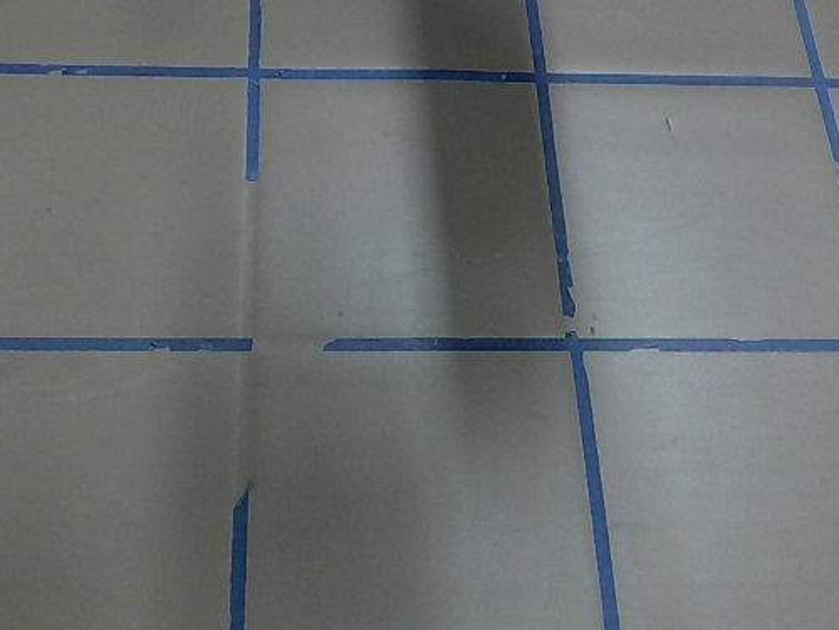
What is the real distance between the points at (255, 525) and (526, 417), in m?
0.204
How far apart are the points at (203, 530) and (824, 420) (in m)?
0.448
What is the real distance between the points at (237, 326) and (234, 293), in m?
0.026
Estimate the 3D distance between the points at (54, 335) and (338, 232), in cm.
22.4
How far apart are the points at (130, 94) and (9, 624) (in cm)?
40.9
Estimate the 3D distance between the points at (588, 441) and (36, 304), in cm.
41.2
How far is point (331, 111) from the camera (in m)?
0.950
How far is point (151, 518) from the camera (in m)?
0.789
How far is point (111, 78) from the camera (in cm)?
96.0
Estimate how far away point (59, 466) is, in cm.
80.3
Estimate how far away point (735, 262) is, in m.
0.904
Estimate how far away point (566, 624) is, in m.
0.768
